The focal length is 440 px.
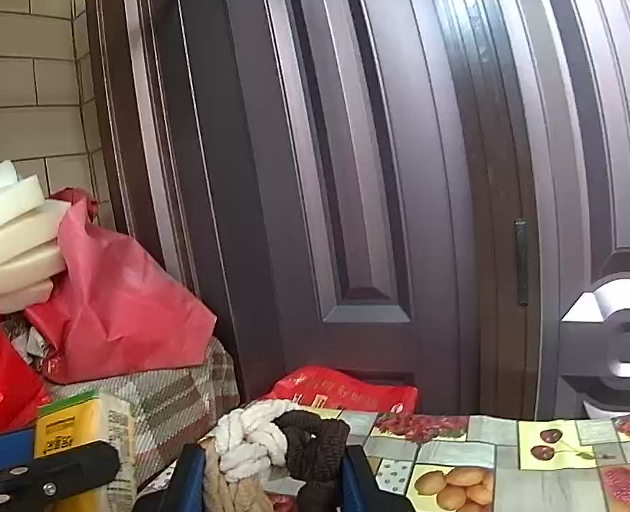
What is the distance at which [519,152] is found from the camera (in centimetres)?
67.4

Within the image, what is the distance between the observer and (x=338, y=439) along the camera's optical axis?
112mm

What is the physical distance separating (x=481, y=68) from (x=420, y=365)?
2.076ft

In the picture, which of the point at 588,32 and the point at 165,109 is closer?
the point at 588,32

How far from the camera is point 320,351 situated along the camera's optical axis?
1059 millimetres

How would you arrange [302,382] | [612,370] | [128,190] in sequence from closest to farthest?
1. [612,370]
2. [128,190]
3. [302,382]

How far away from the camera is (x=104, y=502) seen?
0.482 feet

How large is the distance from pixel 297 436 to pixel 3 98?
1.083 m

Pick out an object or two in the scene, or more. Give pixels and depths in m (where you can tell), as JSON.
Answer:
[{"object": "bench", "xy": [598, 502], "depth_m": 0.411}, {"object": "braided rope toy", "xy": [268, 502]}]

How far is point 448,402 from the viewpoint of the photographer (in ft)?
3.043

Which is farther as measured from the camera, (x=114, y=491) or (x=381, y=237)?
(x=381, y=237)

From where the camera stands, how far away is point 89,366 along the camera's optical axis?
2.185 feet

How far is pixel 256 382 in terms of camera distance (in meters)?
0.988

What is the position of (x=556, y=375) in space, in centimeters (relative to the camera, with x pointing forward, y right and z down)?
(82.3, 52.3, 22.8)

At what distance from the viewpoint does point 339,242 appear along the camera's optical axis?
38.98 inches

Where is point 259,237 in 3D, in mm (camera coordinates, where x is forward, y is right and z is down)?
(1047, -130, -45)

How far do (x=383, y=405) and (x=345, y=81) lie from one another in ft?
2.320

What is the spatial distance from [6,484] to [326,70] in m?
0.959
